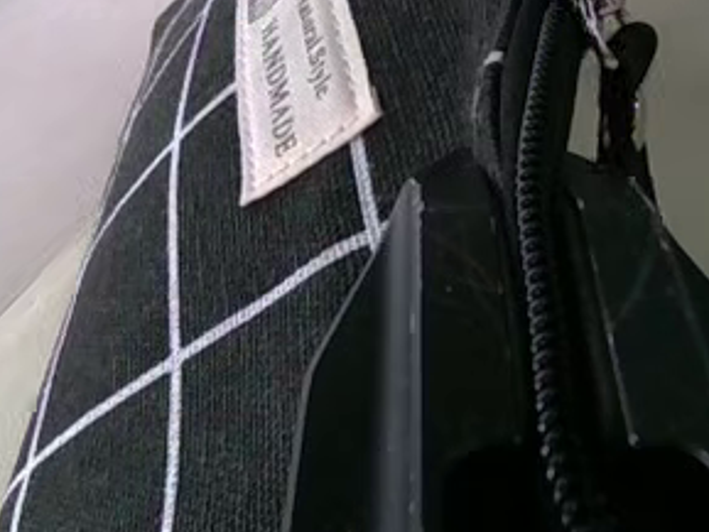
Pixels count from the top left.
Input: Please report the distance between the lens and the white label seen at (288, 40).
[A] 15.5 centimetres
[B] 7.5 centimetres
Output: [A] 15.5 centimetres
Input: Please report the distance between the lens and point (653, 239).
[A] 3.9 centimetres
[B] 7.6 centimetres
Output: [B] 7.6 centimetres
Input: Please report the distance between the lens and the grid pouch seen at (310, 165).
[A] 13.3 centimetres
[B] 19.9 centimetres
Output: [A] 13.3 centimetres
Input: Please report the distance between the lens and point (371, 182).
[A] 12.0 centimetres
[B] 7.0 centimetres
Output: [A] 12.0 centimetres
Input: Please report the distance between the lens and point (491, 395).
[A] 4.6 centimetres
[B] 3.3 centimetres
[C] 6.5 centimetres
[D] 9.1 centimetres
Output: [C] 6.5 centimetres
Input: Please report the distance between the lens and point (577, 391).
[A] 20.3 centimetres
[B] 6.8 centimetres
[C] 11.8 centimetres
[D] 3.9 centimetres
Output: [B] 6.8 centimetres
